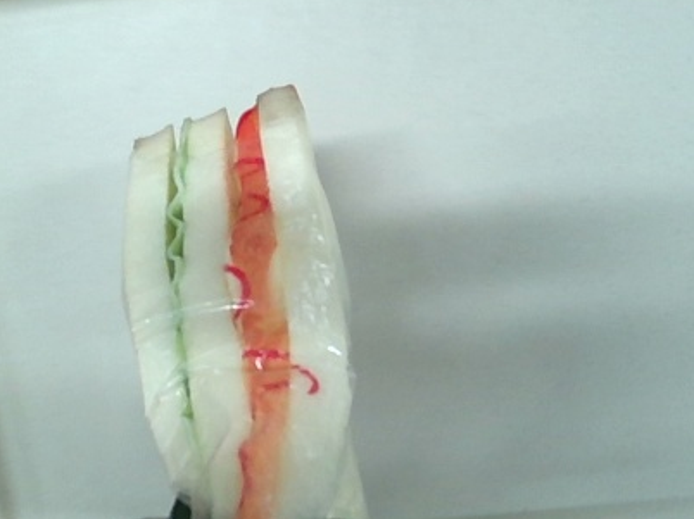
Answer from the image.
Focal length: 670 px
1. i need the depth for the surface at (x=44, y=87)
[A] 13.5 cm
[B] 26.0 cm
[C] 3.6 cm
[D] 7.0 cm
B
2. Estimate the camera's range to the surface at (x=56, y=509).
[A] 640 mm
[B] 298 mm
B
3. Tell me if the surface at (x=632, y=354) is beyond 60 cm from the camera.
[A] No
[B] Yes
A
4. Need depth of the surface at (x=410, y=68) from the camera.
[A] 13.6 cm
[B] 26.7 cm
B
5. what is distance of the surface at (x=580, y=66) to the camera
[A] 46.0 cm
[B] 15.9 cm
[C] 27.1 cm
C
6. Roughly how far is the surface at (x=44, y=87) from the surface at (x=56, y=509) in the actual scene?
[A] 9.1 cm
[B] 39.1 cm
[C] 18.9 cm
C
